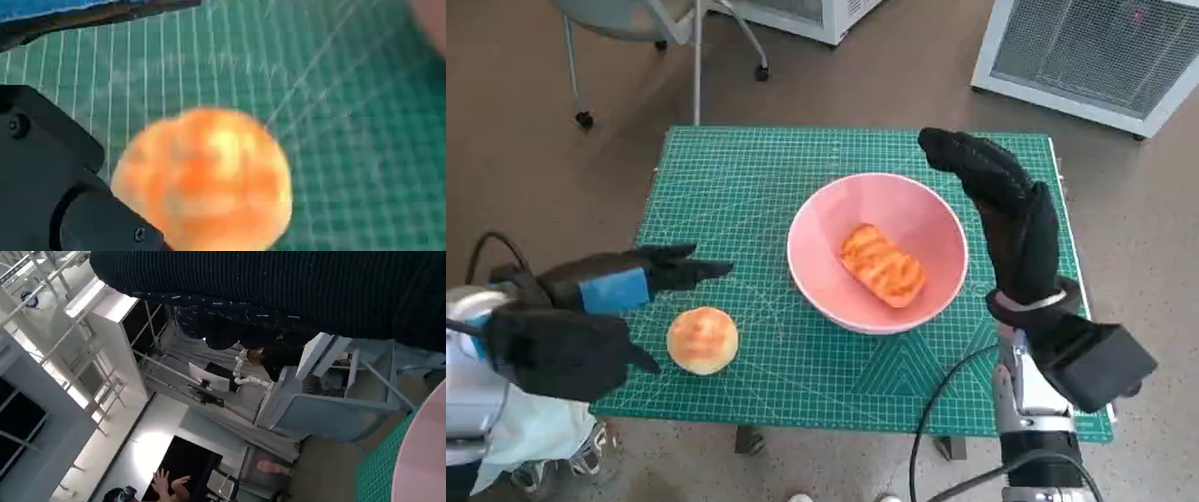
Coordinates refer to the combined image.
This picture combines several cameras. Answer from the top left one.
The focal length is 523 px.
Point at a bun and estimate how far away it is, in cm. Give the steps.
Pixel: (206, 192)
Opposite edges: (154, 121), (270, 247)
Size in the image = √((270 - 154)² + (247 - 121)²) = 171 px
Actual size ≈ 7.3 cm
Distance from the camera = focal length · actual size / size in the image = 523 · 7.3 / 171 = 22.3 cm
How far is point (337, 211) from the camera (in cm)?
25.3
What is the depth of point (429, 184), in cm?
26.1
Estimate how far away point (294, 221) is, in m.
0.251
